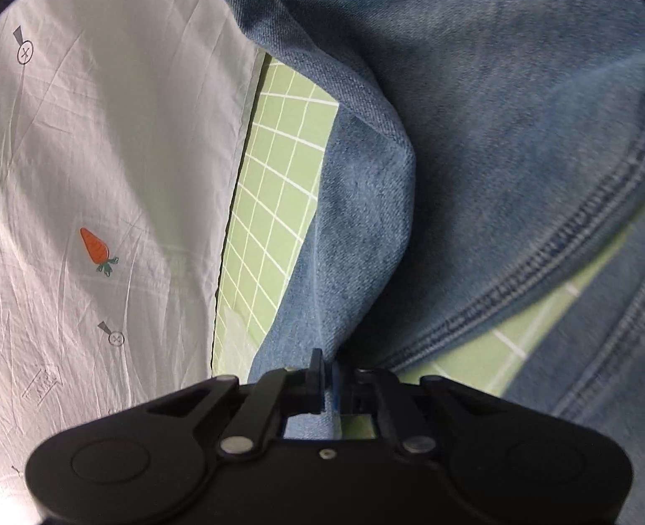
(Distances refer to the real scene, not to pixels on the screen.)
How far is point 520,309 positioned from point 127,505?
145 millimetres

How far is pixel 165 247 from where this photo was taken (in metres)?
0.373

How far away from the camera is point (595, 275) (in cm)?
8.5

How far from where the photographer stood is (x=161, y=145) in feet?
1.017

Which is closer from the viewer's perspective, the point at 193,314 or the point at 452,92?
the point at 452,92

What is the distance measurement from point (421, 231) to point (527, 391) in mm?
87

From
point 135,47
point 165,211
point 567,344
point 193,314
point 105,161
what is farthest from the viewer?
point 193,314

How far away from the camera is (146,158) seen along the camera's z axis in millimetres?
306

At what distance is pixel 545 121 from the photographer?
95 mm

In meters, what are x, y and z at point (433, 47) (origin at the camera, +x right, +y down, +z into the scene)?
(0.054, -0.108, 0.120)

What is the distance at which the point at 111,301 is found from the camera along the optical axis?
356mm

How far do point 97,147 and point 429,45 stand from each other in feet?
1.107

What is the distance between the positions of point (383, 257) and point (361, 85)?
3.08 inches

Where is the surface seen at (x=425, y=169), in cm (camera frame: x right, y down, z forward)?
(4.7, -4.3, 13.3)

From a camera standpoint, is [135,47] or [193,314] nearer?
[135,47]

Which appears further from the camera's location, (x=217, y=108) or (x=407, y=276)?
(x=217, y=108)

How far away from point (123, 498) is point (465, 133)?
0.522ft

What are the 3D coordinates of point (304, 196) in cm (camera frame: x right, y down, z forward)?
(-1.5, -5.4, 25.2)

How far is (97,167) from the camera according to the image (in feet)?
0.902

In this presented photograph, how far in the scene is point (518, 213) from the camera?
0.110 metres

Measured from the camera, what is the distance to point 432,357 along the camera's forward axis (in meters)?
0.142

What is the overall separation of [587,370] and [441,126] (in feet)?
0.396

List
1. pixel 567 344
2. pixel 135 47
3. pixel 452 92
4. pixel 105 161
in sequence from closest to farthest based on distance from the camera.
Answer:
pixel 567 344 → pixel 452 92 → pixel 135 47 → pixel 105 161
